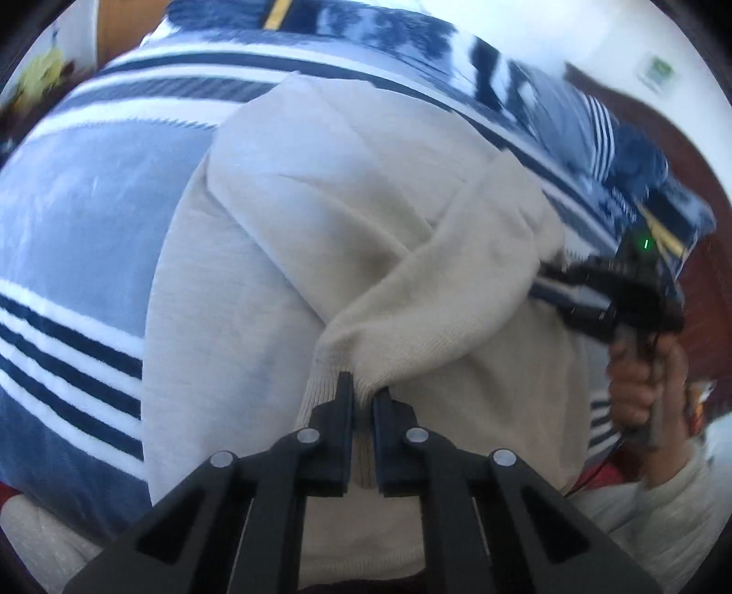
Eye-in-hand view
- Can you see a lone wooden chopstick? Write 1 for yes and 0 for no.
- 0
